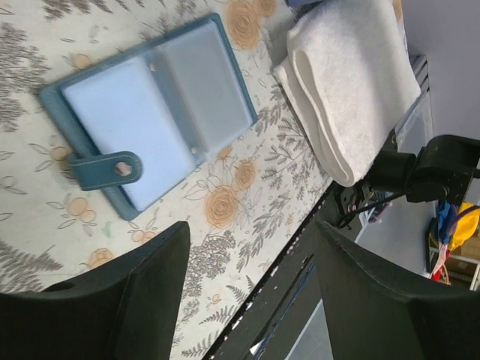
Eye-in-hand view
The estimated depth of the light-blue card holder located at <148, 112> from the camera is 230 mm.
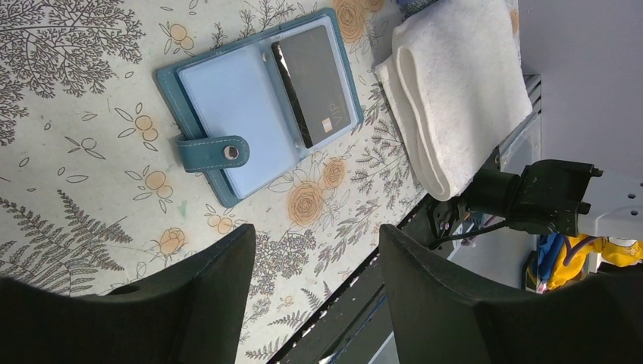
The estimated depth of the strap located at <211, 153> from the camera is 213 mm.
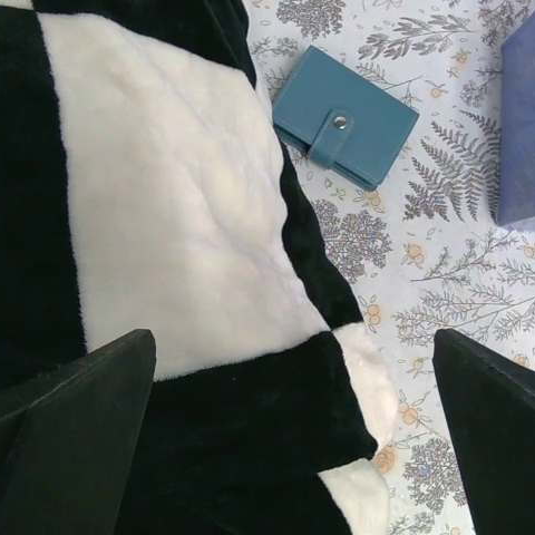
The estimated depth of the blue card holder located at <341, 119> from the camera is 370 mm.
